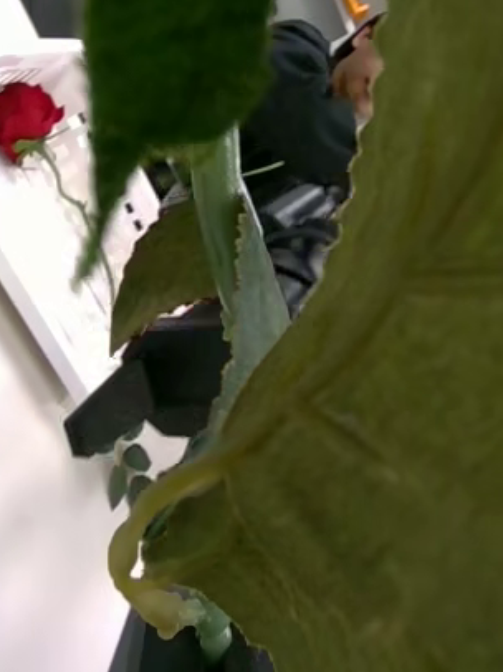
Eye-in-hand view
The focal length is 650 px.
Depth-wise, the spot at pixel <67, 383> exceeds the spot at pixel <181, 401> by 29 cm.
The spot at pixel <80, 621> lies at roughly 57 cm from the camera.
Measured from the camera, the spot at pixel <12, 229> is 68 cm away.
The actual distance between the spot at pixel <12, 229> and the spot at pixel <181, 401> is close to 43 cm.
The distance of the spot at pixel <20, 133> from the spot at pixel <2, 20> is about 27 cm.
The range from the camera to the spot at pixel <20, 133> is 68 cm.
